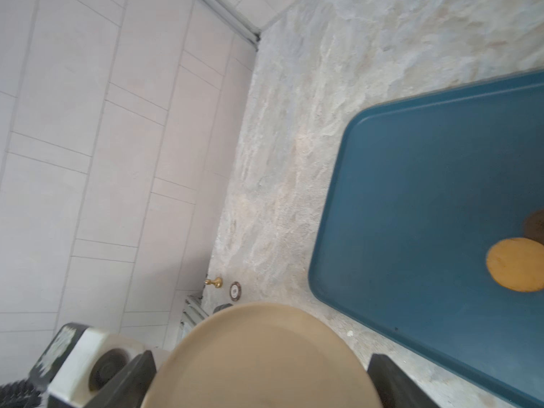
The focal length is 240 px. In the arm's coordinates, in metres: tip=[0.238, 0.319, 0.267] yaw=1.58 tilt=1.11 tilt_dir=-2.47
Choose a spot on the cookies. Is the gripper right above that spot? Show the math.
Cookies: at (519, 270)
Where the gripper would land: (453, 335)
Offset right in the image ≈ 0.060 m
Offset up in the image ≈ 0.053 m
Image right, in the arm's axes = (cos(yaw), sin(yaw)) = (cos(1.58), sin(1.58)) = (-0.009, 1.000)
Image up, in the arm's axes = (-sin(yaw), cos(yaw)) = (-1.000, -0.009)
Move = offset right × image right + offset up × image up = 0.060 × (-0.009, 1.000) + 0.053 × (-1.000, -0.009) = (-0.054, 0.060) m
New position = tip + move = (0.238, 0.319) + (-0.054, 0.060) = (0.184, 0.379) m
Length of the move = √((-0.054)² + 0.060²) = 0.081 m
Lined up (within 0.02 m)? 0.081 ≥ 0.02, so no
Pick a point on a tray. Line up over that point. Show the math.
Tray: at (449, 148)
Where the gripper would land: (453, 335)
Offset right in the image ≈ 0.036 m
Offset up in the image ≈ 0.184 m
Image right, in the arm's axes = (cos(yaw), sin(yaw)) = (cos(1.58), sin(1.58)) = (-0.009, 1.000)
Image up, in the arm's axes = (-sin(yaw), cos(yaw)) = (-1.000, -0.009)
Move = offset right × image right + offset up × image up = 0.036 × (-0.009, 1.000) + 0.184 × (-1.000, -0.009) = (-0.184, 0.034) m
New position = tip + move = (0.238, 0.319) + (-0.184, 0.034) = (0.054, 0.353) m
Length of the move = √((-0.184)² + 0.034²) = 0.187 m
Lined up already (within 0.02 m)? 0.187 ≥ 0.02, so no
